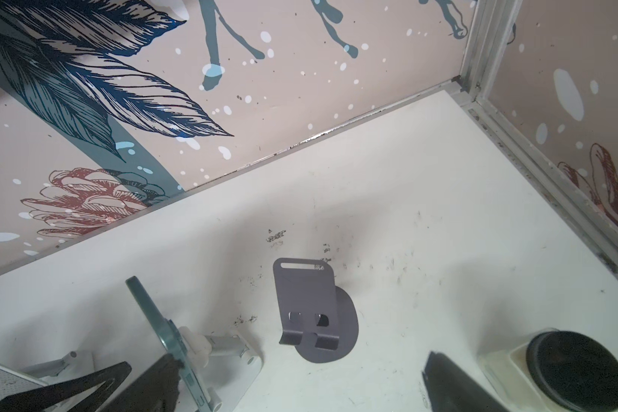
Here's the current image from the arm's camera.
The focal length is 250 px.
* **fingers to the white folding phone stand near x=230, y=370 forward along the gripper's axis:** 13.4 cm
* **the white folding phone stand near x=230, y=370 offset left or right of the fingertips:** left by 8.9 cm
